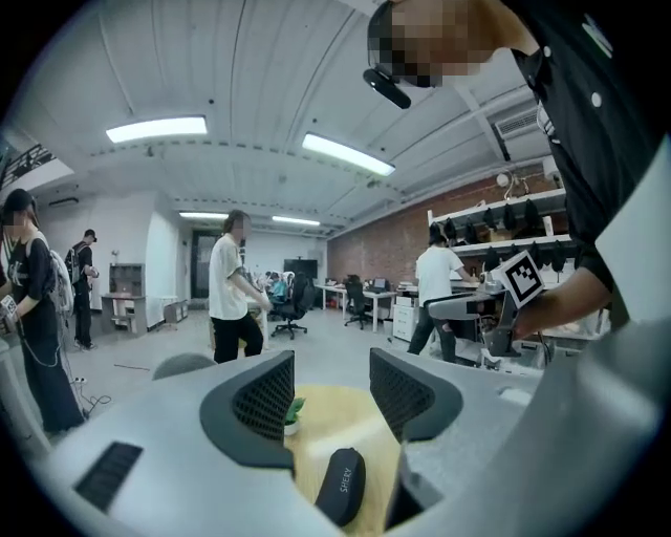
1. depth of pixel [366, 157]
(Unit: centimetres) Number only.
166.4
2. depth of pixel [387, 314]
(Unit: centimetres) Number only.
353.5
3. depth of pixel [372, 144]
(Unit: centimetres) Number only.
182.1
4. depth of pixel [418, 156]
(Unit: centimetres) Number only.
196.4
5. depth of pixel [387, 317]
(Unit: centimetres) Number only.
352.9
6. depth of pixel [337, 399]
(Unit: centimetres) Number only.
43.4
